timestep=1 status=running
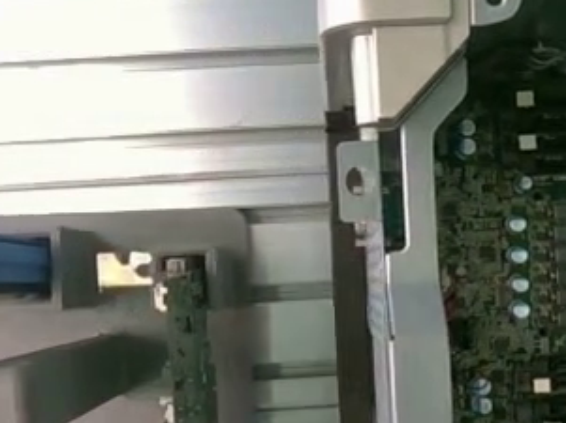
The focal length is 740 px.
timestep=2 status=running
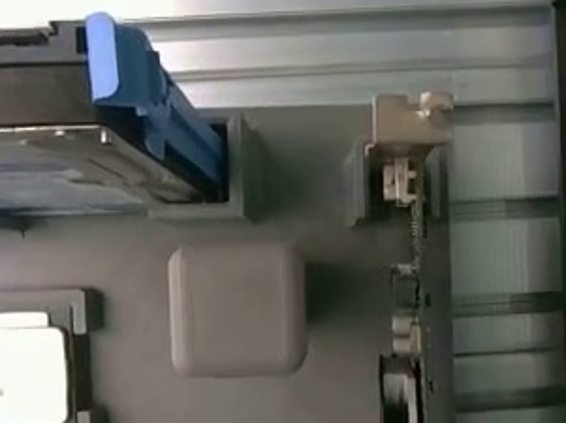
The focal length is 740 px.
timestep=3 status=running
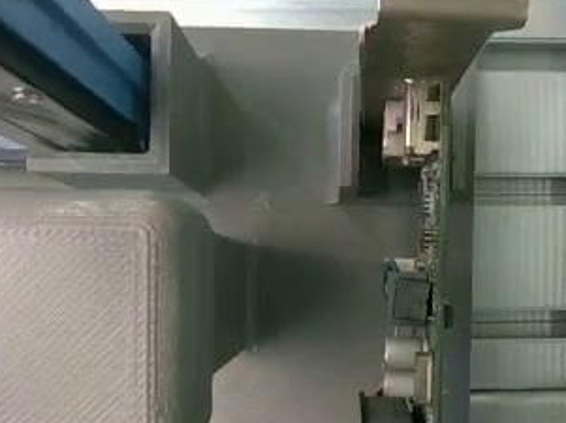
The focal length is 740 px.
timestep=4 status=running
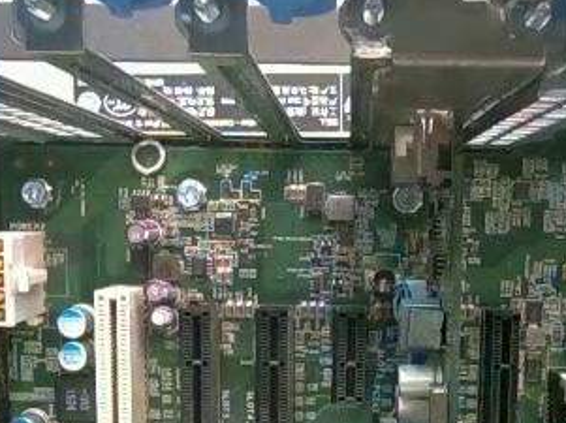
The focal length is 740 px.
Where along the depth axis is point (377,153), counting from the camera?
20.1 centimetres
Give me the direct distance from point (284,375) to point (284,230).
4.0 centimetres
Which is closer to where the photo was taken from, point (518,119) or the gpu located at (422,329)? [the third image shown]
The gpu located at (422,329)
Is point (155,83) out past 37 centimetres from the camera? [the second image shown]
Nope
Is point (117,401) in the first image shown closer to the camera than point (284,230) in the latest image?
Nope
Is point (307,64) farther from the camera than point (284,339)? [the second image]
Yep
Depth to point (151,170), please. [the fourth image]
20.5 centimetres
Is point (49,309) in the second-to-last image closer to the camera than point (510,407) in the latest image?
Yep
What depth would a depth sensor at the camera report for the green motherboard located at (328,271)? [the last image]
20.2 centimetres
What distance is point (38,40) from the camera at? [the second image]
15.8 centimetres
